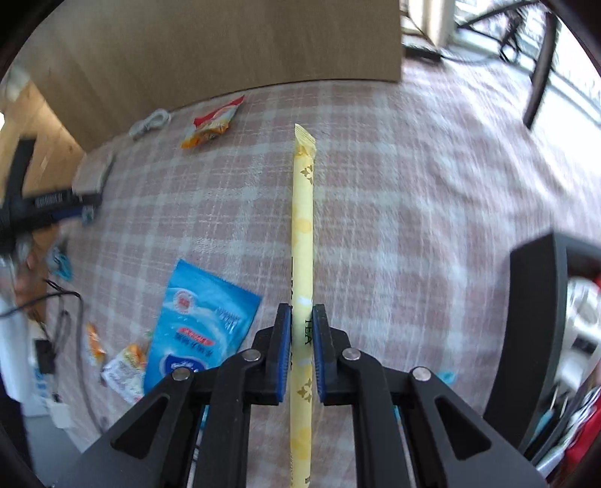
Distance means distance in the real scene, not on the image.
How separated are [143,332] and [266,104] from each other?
27.8 centimetres

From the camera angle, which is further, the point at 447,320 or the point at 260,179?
the point at 260,179

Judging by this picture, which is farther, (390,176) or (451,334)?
(390,176)

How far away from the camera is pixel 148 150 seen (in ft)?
0.840

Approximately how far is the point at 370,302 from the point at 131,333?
9.49 inches

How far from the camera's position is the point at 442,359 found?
12.7cm

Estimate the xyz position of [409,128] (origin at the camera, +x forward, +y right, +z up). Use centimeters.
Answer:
(18.0, 10.1, 11.3)

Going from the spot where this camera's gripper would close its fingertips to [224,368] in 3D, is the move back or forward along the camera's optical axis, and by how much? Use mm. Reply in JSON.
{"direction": "back", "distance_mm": 59}

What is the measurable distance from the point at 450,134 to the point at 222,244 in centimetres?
23.7

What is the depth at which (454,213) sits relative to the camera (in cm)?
15.2

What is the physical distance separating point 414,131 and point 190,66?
24.7cm

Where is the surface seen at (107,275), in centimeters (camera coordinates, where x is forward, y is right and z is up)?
(22.1, -25.4, -3.5)

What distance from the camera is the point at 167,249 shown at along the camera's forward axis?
201mm

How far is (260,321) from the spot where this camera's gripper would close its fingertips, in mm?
50

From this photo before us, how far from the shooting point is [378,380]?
6.4 centimetres

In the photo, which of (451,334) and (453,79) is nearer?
(451,334)

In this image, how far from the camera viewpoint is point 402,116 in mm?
185

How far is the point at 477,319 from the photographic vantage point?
12.8cm

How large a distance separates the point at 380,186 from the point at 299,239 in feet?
0.293

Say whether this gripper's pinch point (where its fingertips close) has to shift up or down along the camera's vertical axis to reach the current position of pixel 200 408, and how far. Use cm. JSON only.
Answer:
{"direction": "down", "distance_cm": 2.1}

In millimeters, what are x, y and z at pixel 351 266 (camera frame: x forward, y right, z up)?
(160, 35, -12)

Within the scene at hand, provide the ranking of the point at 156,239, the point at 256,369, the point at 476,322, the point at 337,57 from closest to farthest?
the point at 256,369, the point at 476,322, the point at 337,57, the point at 156,239

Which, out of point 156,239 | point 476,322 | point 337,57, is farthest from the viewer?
point 156,239

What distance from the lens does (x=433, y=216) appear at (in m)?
0.156

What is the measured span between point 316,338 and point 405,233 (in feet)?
0.349

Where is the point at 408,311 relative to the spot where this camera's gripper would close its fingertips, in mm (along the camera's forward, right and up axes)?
(14, 72, -7)

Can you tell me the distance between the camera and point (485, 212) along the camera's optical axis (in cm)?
14.6
